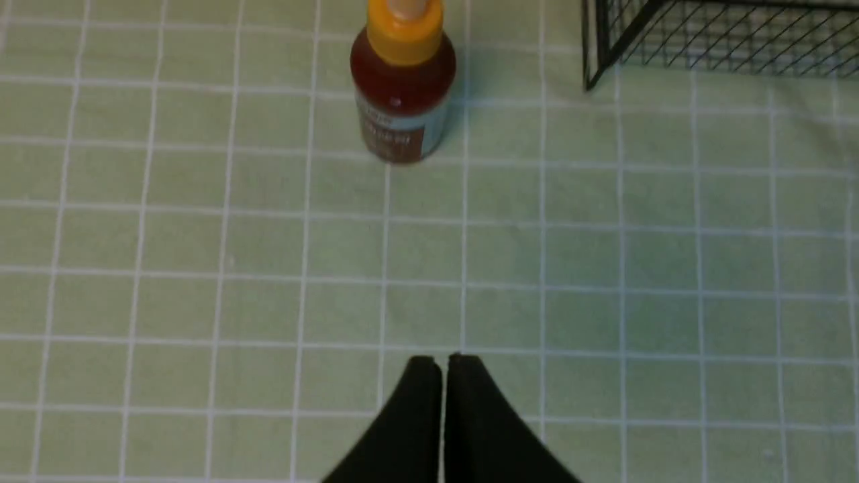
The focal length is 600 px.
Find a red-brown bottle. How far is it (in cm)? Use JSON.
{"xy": [404, 56], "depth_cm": 25.2}
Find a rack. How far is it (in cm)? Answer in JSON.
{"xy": [788, 37], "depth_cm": 40.6}
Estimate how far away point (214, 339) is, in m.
0.356
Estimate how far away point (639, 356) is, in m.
0.367
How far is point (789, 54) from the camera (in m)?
0.404
